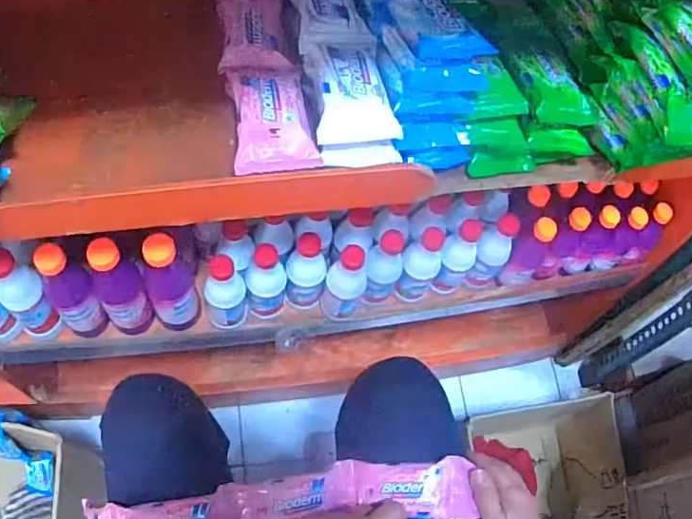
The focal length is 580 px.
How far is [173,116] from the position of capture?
1.514 feet

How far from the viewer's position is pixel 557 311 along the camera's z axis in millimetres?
979

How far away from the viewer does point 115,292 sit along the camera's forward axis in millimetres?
568

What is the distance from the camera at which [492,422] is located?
999mm

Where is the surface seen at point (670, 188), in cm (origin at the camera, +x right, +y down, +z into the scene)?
(42.6, -8.4, 67.0)

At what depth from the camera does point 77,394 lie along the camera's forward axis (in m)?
0.850

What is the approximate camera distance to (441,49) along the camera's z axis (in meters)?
0.406

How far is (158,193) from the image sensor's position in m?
0.408

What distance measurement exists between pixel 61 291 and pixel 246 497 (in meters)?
0.279

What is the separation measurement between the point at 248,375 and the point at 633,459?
64.1 centimetres

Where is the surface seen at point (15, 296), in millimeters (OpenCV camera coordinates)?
(-345, 43, 542)

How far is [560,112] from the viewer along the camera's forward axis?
44.2cm

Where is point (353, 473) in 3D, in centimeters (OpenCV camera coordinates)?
(1.1, 20.3, 52.7)

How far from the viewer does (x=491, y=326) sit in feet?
3.290
